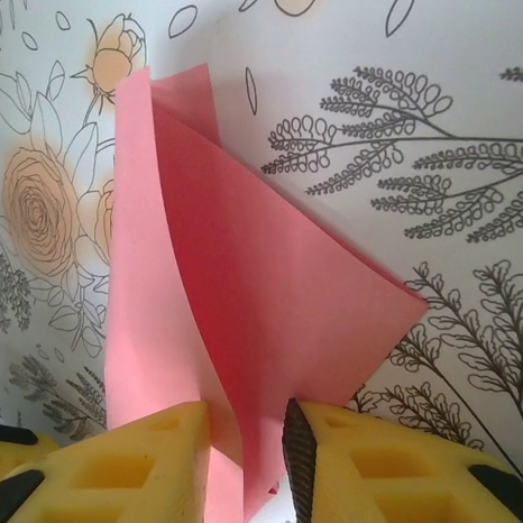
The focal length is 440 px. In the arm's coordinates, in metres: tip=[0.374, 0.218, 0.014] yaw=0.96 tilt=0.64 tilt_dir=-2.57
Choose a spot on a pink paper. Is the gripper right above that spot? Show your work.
Pink paper: pixel (241, 310)
Spot straight below the gripper: (256, 418)
Offset right in the image ≈ -0.002 m
Offset up in the image ≈ 0.024 m
Image right, in the arm's axes = (cos(yaw), sin(yaw)) = (cos(0.96), sin(0.96)) = (0.574, 0.819)
Image up, in the arm's axes = (-sin(yaw), cos(yaw)) = (-0.819, 0.574)
Move = offset right × image right + offset up × image up = -0.002 × (0.574, 0.819) + 0.024 × (-0.819, 0.574) = (-0.021, 0.012) m
New position = tip + move = (0.374, 0.218) + (-0.021, 0.012) = (0.353, 0.230) m
Distance to move = √((-0.021)² + 0.012²) = 0.024 m
Lined up (within 0.02 m)? 0.024 ≥ 0.02, so no
